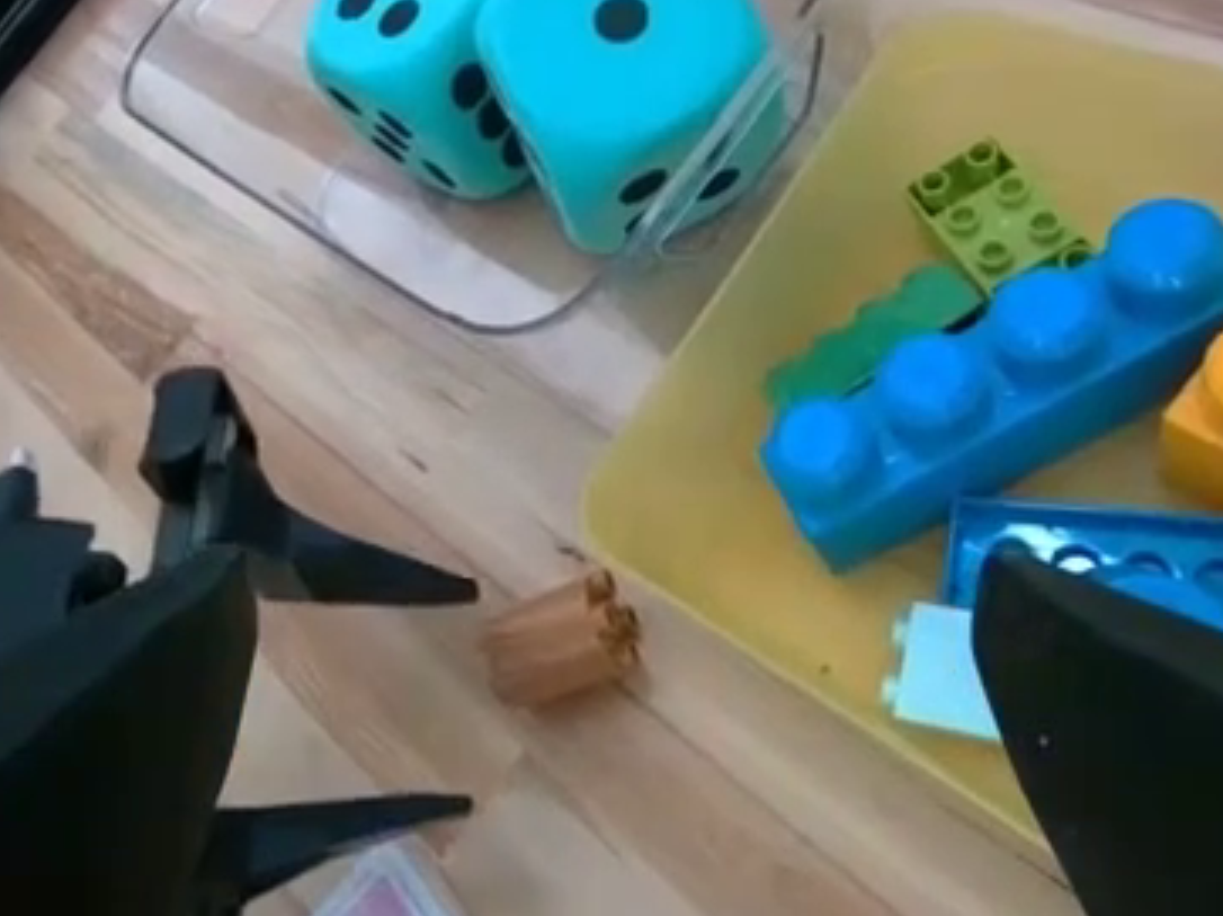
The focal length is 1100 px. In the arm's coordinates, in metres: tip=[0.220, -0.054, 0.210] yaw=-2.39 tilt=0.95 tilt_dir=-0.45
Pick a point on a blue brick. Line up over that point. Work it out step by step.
Blue brick: at (994, 397)
Going straight down, the gripper lands at: (949, 854)
Gap right in the picture ~ 0.035 m
Gap up in the picture ~ 0.104 m
Picture right, in the arm's axes = (cos(yaw), sin(yaw)) = (cos(-2.39), sin(-2.39)) = (-0.731, -0.683)
Picture up, in the arm's axes = (-sin(yaw), cos(yaw)) = (0.683, -0.731)
Move = gap right * picture right + gap up * picture up = 0.035 * (-0.731, -0.683) + 0.104 * (0.683, -0.731) = (0.045, -0.100) m
New position = tip + move = (0.220, -0.054) + (0.045, -0.100) = (0.265, -0.154) m
Distance to move = sqrt(0.045**2 + (-0.100)**2) = 0.110 m
Lined up already (within 0.02 m)? 0.110 >= 0.02, so no
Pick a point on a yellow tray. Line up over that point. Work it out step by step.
Yellow tray: at (1130, 126)
Going straight down, the gripper lands at: (949, 854)
Gap right in the picture ~ 0.085 m
Gap up in the picture ~ 0.178 m
Picture right, in the arm's axes = (cos(yaw), sin(yaw)) = (cos(-2.39), sin(-2.39)) = (-0.731, -0.683)
Picture up, in the arm's axes = (-sin(yaw), cos(yaw)) = (0.683, -0.731)
Move = gap right * picture right + gap up * picture up = 0.085 * (-0.731, -0.683) + 0.178 * (0.683, -0.731) = (0.059, -0.188) m
New position = tip + move = (0.220, -0.054) + (0.059, -0.188) = (0.279, -0.242) m
Distance to move = sqrt(0.059**2 + (-0.188)**2) = 0.197 m
Lined up already (within 0.02 m)? 0.197 >= 0.02, so no
